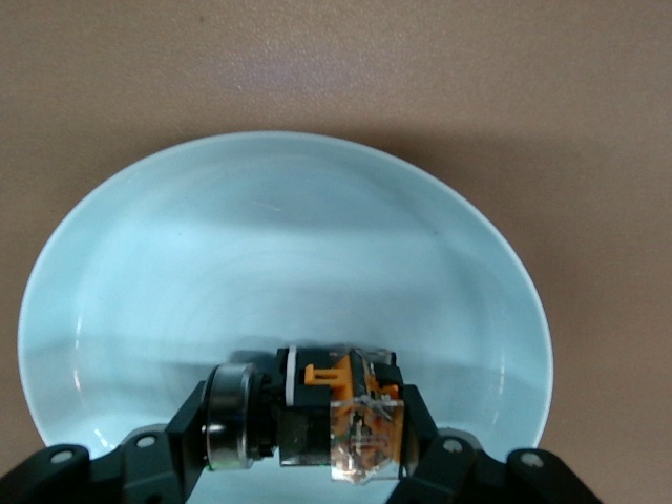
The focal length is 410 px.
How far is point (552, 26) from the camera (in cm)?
12.1
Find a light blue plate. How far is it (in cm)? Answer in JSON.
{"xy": [227, 247], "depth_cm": 14.4}
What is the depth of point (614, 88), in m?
0.126
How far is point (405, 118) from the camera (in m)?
0.131
